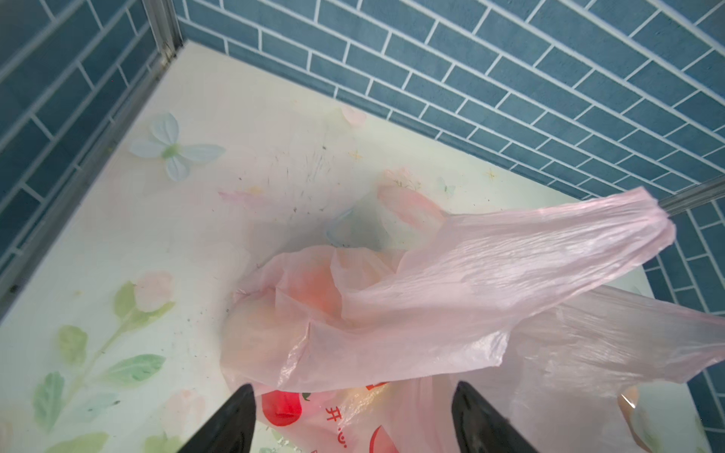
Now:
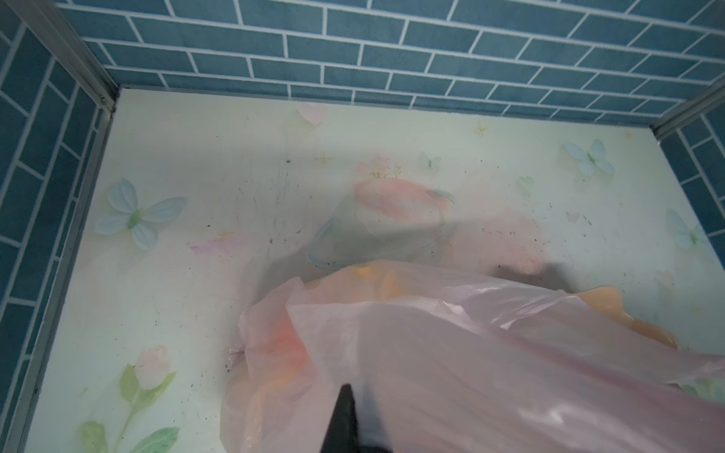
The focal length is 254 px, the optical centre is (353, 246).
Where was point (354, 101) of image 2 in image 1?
[388, 119]
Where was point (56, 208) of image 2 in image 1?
[94, 120]
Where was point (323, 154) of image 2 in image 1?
[356, 151]
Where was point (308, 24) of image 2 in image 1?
[372, 41]
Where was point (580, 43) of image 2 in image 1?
[583, 127]
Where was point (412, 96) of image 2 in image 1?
[439, 131]
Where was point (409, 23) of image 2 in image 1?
[454, 67]
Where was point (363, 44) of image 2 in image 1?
[411, 72]
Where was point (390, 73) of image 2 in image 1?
[426, 104]
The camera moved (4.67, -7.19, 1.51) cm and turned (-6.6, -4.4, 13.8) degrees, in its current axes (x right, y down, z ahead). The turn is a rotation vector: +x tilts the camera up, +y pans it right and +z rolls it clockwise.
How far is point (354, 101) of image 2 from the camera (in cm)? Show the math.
Match in image 1: (388, 119)
Lens distortion: small, but non-square pixels can throw off triangulation
Depth by eye ≈ 52.0 cm
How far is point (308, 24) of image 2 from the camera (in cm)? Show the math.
Match in image 1: (372, 41)
Lens distortion: small, but non-square pixels can throw off triangulation
Depth by eye ≈ 39.2 cm
